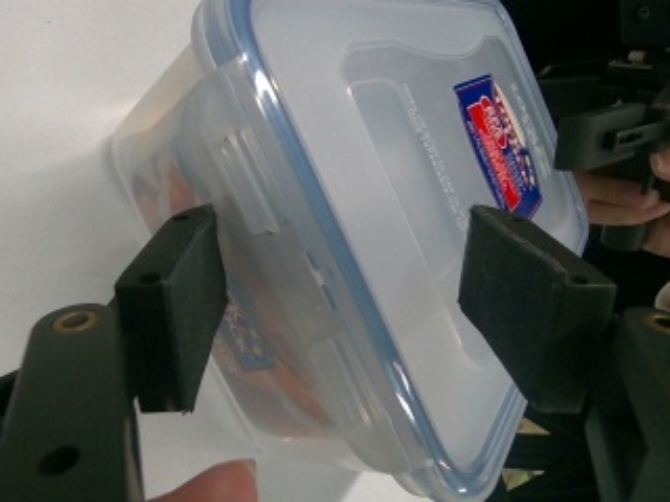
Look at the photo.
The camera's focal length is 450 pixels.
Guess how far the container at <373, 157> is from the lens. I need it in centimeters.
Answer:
9 cm
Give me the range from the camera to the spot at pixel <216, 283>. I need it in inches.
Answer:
3 in
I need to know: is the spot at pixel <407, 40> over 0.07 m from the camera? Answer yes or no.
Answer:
yes
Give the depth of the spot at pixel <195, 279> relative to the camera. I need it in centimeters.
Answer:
8 cm
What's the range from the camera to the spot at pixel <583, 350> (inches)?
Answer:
3 in
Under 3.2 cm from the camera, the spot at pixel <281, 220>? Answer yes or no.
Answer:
no
